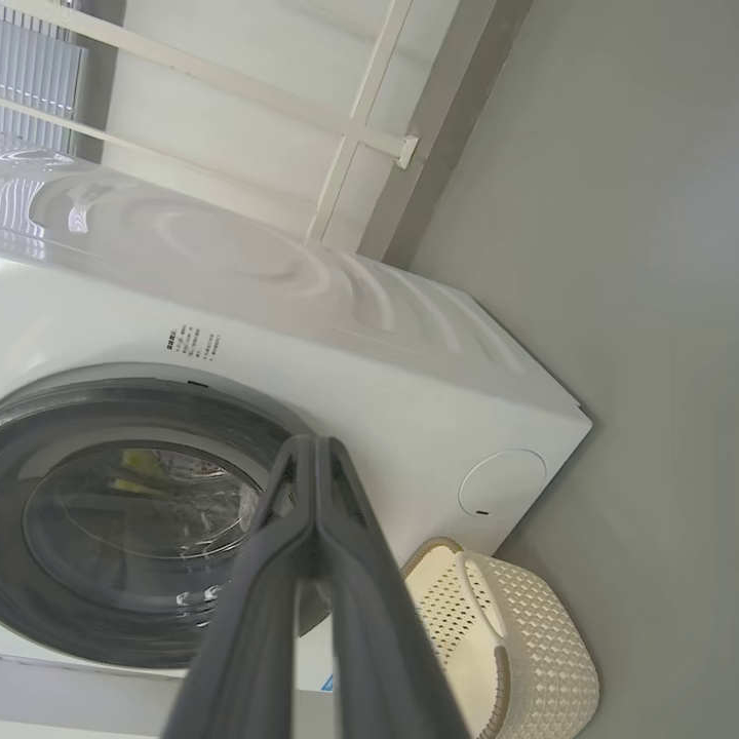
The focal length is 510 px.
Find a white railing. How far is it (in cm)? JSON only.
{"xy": [183, 60], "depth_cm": 92.1}
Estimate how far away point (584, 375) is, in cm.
60.4
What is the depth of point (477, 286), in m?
0.91
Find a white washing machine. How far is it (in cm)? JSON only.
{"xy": [82, 340], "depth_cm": 44.5}
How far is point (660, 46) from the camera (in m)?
0.61
